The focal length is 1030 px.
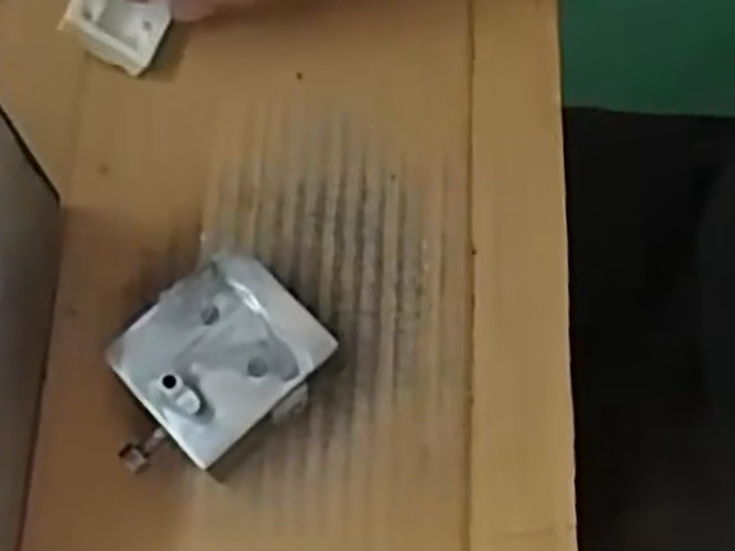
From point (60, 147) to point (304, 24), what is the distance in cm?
8.7

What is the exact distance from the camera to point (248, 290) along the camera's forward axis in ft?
0.928

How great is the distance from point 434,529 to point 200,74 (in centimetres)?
16.2

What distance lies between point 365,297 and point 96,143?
100 millimetres

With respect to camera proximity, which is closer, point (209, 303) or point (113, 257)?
point (209, 303)

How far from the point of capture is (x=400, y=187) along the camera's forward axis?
32.0 centimetres

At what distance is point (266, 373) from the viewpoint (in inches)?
10.81

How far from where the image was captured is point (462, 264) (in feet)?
1.019

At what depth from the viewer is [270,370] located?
27.5 cm

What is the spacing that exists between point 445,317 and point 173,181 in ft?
0.314

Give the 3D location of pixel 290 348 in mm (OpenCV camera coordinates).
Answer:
(-21, 20, 276)

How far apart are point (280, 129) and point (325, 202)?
0.030 meters

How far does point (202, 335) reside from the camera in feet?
0.913

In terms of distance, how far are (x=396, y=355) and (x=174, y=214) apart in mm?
82

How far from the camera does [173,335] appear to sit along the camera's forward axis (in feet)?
0.915

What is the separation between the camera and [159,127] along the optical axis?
0.330 metres

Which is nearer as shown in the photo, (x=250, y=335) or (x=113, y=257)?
(x=250, y=335)

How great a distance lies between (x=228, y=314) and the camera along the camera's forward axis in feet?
0.924

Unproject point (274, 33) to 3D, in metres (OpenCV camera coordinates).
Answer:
(-0.030, -0.079, 0.335)

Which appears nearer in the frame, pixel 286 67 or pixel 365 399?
pixel 365 399

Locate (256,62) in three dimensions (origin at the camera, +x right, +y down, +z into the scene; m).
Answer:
(-0.036, -0.069, 0.334)
